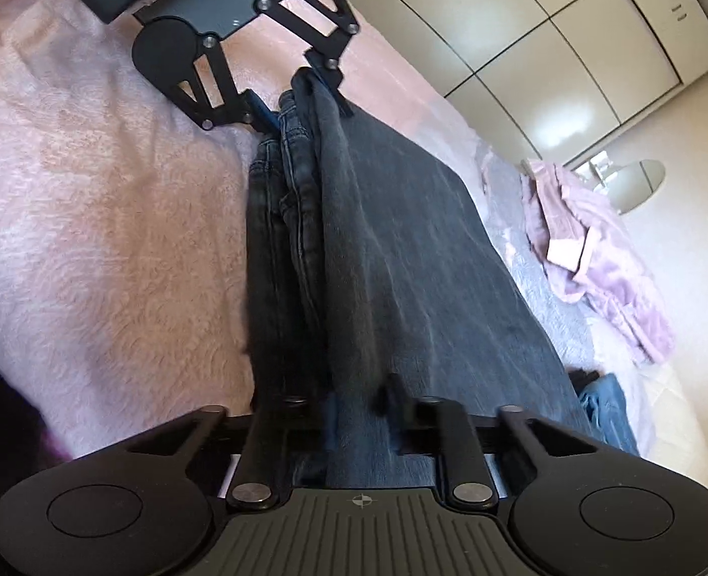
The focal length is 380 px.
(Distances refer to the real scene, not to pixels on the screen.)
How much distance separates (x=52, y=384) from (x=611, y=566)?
0.17m

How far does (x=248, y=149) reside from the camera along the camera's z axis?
220mm

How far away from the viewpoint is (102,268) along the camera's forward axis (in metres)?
0.13

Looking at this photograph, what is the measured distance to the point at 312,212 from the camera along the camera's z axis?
0.16 metres

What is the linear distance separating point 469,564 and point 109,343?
0.472ft

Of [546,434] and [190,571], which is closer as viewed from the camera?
[190,571]

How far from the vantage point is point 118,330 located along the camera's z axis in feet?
0.43

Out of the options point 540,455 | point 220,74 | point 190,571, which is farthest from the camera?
point 220,74

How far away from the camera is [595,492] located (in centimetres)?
4.7

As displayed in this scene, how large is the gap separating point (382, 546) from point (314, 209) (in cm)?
13.5

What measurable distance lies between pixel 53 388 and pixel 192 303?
0.07m

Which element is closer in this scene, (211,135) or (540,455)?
(540,455)

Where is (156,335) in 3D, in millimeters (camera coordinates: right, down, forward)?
(-83, 20, 141)

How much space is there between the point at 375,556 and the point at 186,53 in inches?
8.13

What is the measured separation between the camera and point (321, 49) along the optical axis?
173 millimetres

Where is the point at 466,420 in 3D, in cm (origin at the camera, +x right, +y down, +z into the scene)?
(2.7, 3.2, 8.5)

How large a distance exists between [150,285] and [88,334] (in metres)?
0.04

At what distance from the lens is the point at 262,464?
6.4 centimetres

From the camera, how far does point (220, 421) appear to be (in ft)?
0.28

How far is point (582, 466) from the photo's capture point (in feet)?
0.18

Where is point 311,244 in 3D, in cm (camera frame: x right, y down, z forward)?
(-1.7, -1.8, 15.1)

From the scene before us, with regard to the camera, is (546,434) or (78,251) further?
(78,251)

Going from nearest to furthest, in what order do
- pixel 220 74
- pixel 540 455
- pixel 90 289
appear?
pixel 540 455 < pixel 90 289 < pixel 220 74
